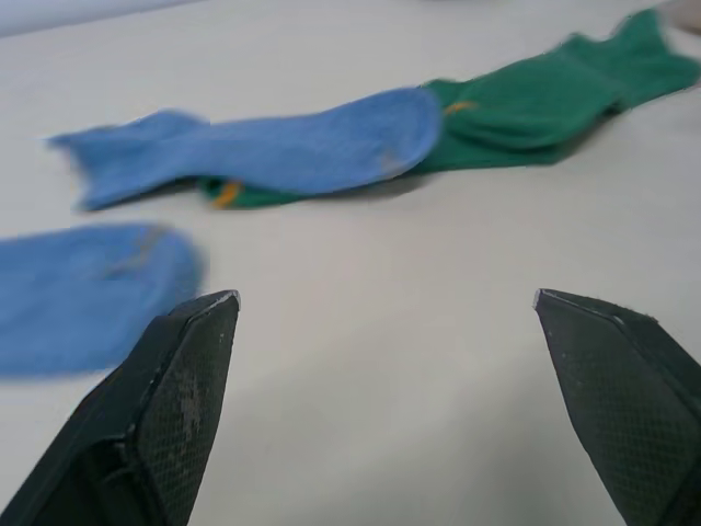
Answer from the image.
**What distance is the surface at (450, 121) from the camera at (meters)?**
About 0.261 meters.

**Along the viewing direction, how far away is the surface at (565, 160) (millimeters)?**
The camera is 265 millimeters from the surface at (565, 160).

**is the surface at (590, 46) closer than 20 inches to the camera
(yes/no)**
yes

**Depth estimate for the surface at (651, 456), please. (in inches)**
Estimated at 2.5 inches.

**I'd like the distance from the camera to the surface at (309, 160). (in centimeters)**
Looks like 24.2 centimeters.

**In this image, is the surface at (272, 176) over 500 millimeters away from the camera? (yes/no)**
no

